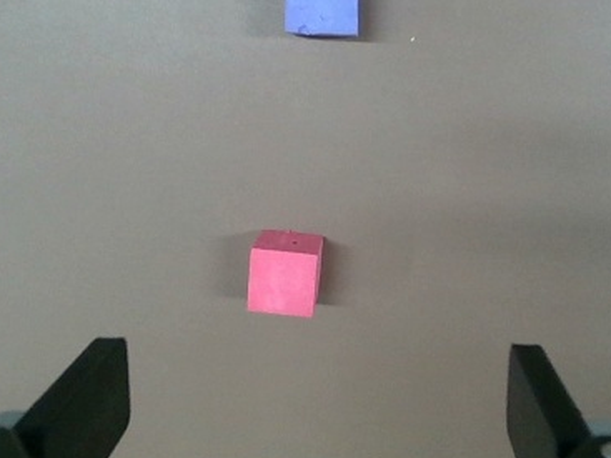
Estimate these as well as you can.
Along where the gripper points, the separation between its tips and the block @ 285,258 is 40.1 centimeters.
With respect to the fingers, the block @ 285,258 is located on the left.
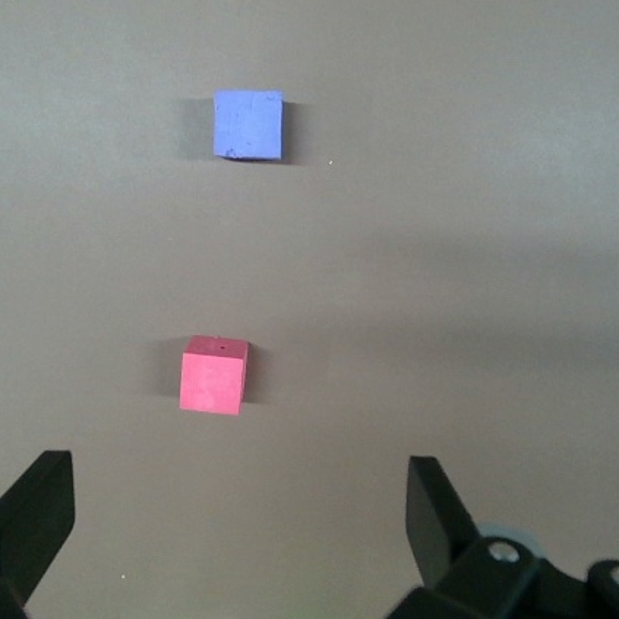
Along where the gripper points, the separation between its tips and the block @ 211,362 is 38.5 centimeters.
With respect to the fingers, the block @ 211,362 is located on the left.
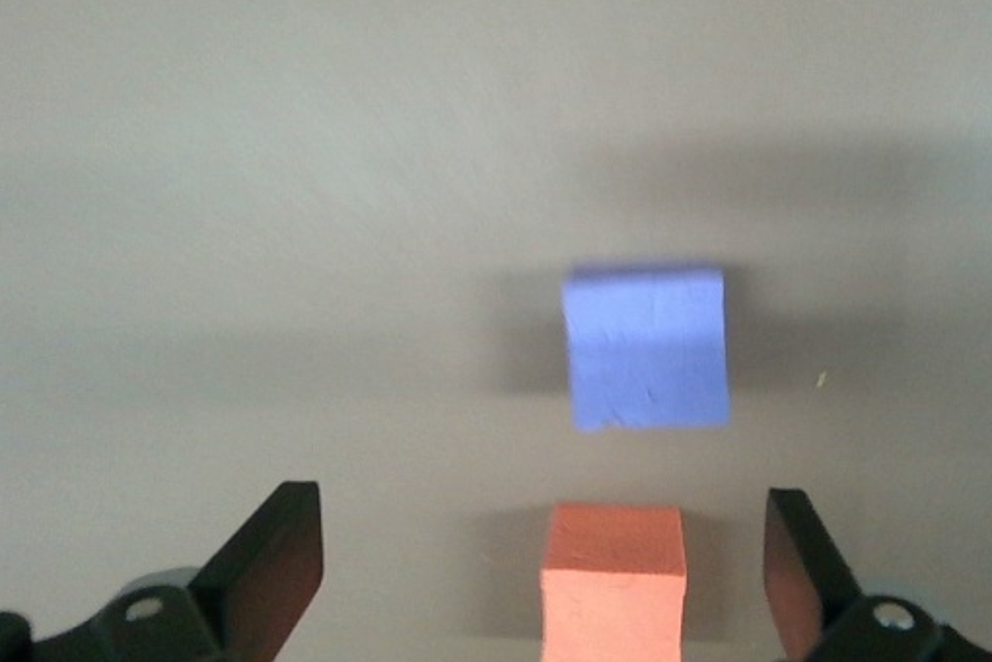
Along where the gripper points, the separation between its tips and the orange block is 13.7 centimeters.
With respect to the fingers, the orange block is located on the right.
